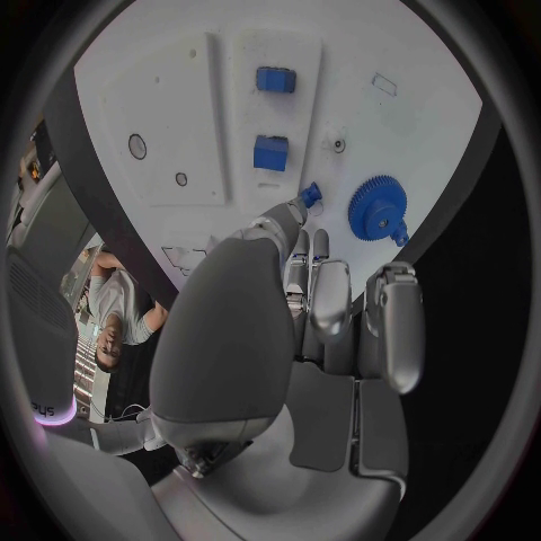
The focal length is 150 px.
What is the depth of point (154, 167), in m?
0.10
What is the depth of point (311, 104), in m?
0.07
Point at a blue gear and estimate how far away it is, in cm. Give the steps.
Location: (373, 209)
Opposite edges: (378, 176), (378, 239)
Span in pixels = 239 − 176 = 63 px
Physical span ≈ 5.0 cm
Distance from the camera = focal length × physical span / span in pixels = 150 × 5.0 / 63 = 11.9 cm
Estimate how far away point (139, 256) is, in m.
0.23
